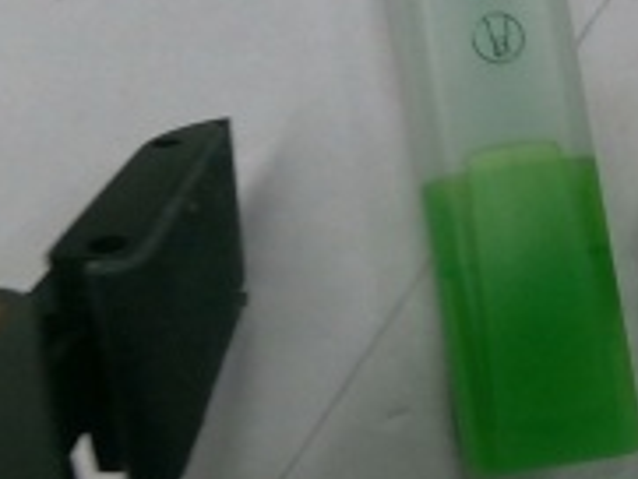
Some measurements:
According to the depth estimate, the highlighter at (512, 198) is 10 cm from the camera.
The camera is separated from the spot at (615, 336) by 9 cm.
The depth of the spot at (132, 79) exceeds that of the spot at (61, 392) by 4 cm.
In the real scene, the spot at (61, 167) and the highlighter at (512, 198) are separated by 7 cm, point to point.
